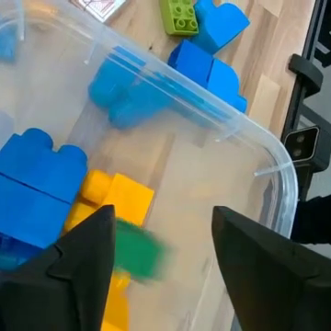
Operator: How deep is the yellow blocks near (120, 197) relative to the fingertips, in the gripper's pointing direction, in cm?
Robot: ~12.9 centimetres
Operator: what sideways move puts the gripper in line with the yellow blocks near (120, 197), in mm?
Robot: left: 26 millimetres
